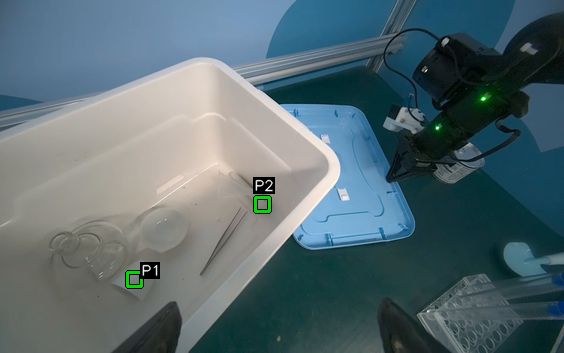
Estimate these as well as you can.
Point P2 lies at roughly 34.7 centimetres from the camera.
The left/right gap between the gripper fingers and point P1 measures 18.4 centimetres left.
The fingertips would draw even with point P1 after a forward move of 12.5 centimetres.
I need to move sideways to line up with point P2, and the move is 2.3 centimetres left.
